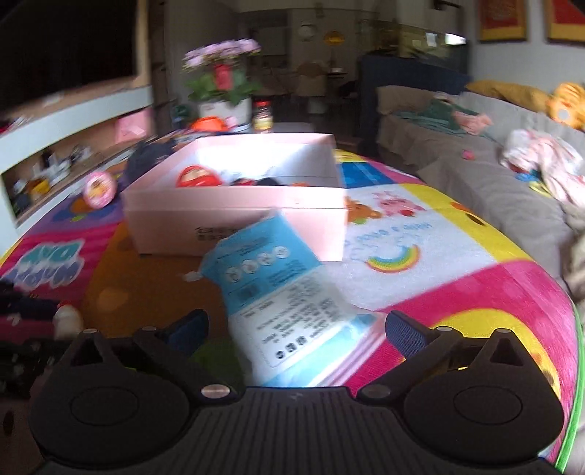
Out of pixel [169, 57] and pixel [286, 198], the one further from the camera is pixel [169, 57].
The estimated distance from pixel [207, 25] to pixel [461, 353] is 4.605 meters.
For pixel [207, 25] versus pixel [461, 353], closer to the camera is pixel [461, 353].
The camera is separated from pixel [364, 247] by 0.246 meters.
The picture puts pixel [513, 278] at a depth of 0.189 meters.
Relative to the camera, pixel [222, 304] sits at a depth of 0.194 meters.
